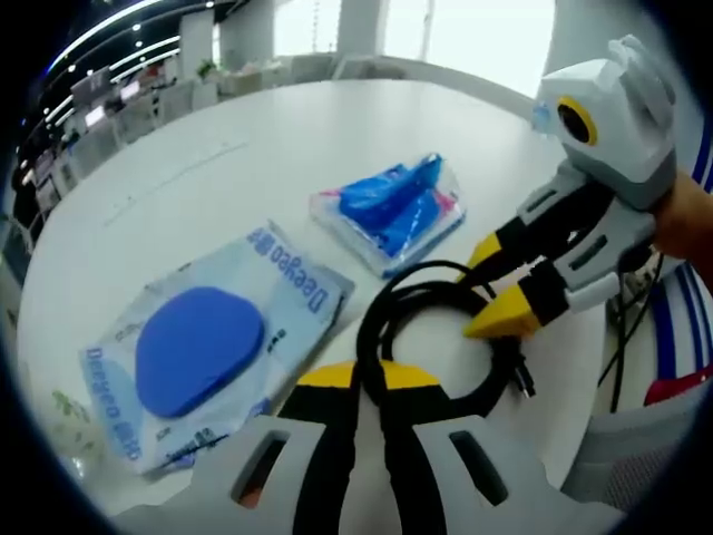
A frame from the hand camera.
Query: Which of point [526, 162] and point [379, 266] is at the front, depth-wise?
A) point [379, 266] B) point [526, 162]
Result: A
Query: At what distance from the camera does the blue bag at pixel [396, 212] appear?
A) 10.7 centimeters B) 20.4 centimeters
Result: B
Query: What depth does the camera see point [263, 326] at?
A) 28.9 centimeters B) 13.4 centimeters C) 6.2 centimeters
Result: B
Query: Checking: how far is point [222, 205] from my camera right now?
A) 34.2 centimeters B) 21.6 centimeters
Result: B
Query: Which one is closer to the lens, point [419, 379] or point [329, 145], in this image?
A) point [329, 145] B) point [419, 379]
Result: B
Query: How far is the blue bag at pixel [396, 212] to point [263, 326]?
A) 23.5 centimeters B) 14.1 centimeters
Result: B
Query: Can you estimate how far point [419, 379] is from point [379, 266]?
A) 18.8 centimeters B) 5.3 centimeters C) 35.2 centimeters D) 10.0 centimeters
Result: D
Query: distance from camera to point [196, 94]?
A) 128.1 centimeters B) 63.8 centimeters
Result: A
